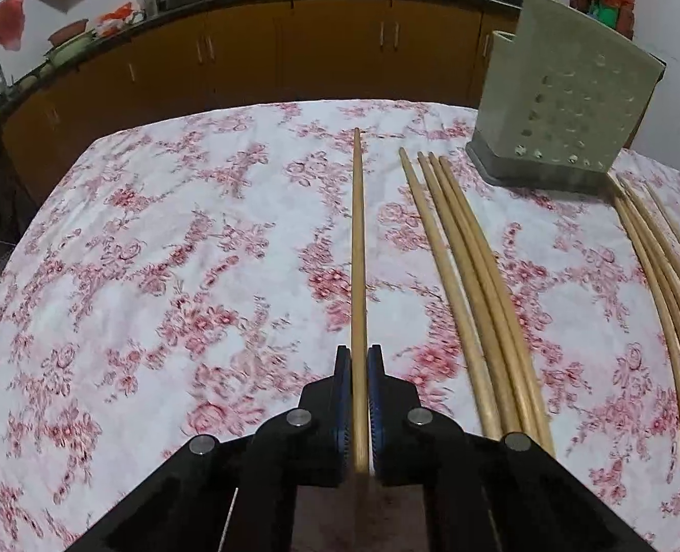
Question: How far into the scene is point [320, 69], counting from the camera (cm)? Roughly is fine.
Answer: About 113cm from the camera.

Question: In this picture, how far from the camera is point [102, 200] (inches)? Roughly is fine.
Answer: It's 8in away.

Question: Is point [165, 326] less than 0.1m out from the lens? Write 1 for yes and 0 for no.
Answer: 0

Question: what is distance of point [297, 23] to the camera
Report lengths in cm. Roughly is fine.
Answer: Roughly 95cm from the viewpoint.

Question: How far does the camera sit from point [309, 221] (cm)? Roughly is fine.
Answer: Close to 18cm.

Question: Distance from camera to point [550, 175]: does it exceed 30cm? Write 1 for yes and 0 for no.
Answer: 0

